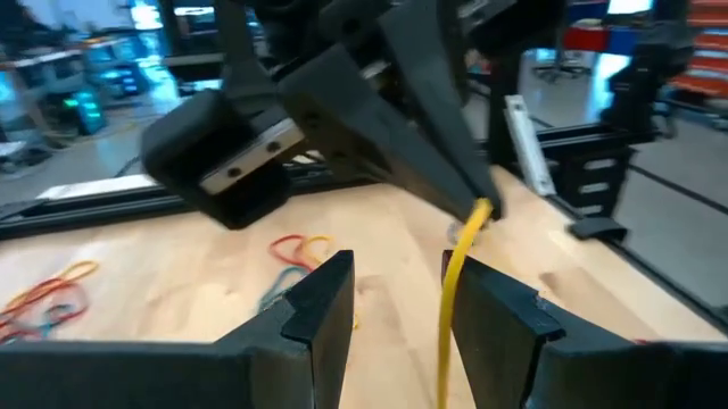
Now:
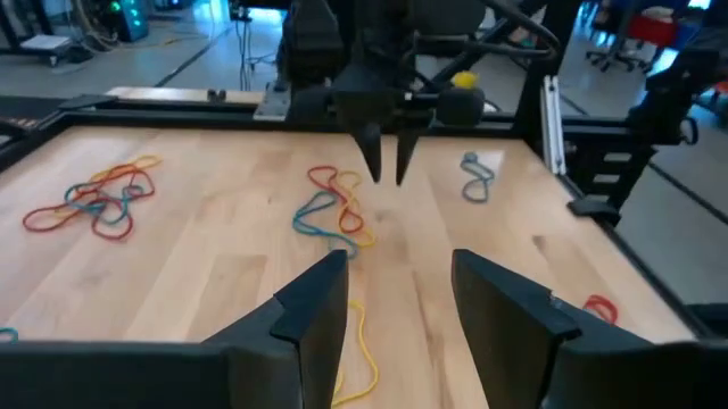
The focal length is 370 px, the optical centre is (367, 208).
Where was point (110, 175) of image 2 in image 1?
[31, 297]
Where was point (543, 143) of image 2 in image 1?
[520, 165]
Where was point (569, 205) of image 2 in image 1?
[569, 229]
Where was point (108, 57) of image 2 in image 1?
[66, 153]
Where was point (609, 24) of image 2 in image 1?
[544, 40]
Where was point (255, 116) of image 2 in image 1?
[205, 193]
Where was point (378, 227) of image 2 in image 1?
[361, 301]
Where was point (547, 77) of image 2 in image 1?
[508, 97]
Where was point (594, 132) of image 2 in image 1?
[569, 143]
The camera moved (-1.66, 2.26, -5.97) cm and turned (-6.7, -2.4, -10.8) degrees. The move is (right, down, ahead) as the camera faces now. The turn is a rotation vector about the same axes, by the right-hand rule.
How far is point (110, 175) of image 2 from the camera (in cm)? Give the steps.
In image 1: (31, 297)
Lens distortion: small
With the camera's turn undone = (31, 297) rotated by (6.7, 2.4, 10.8) degrees = (55, 191)
Parallax in x = 55 - 110 = -55 px
Pixels from centre = 55 - 367 = -312 px
Depth = (focal length · move right - pixels from centre · move ahead) / parallax = (370 · (-1.66) - (-312) · (-5.97)) / (-55) = (-614.2 - 1862.64) / (-55) = -2476.84 / (-55) = 45.0 cm
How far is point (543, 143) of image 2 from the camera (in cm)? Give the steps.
In image 1: (520, 165)
Lens distortion: small
With the camera's turn undone = (520, 165) rotated by (6.7, 2.4, 10.8) degrees = (551, 152)
Parallax in y = 152 - 143 = 9 px, too small to triangulate
Estimated depth ≈ 56.9 cm
